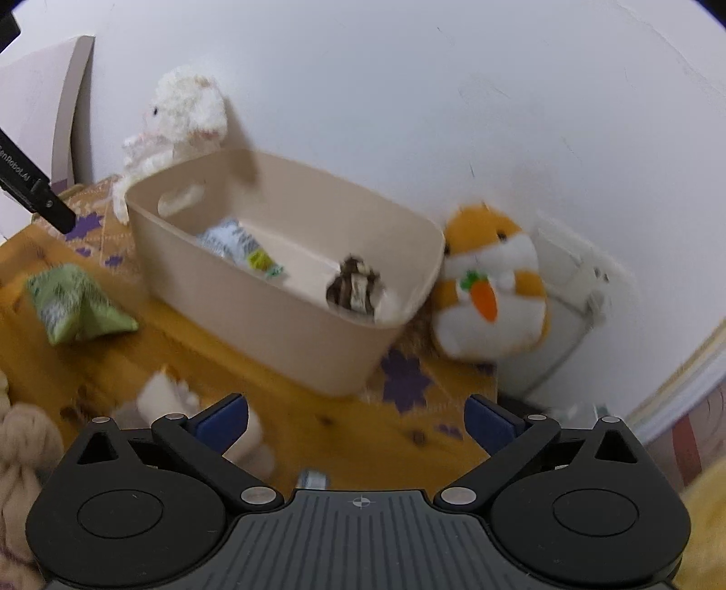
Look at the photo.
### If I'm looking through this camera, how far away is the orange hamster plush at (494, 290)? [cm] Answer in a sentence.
In this image, the depth of the orange hamster plush at (494, 290) is roughly 31.9 centimetres.

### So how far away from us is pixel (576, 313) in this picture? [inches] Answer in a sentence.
Along the camera's viewing axis, pixel (576, 313) is 15.6 inches out.

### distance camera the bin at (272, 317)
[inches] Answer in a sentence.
The bin at (272, 317) appears at a camera distance of 9.3 inches.

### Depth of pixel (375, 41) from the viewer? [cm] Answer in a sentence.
The estimated depth of pixel (375, 41) from the camera is 27.8 centimetres.

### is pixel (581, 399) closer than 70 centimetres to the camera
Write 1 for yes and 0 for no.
1

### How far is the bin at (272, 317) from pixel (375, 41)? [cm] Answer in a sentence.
The distance of the bin at (272, 317) from pixel (375, 41) is about 30.6 centimetres.

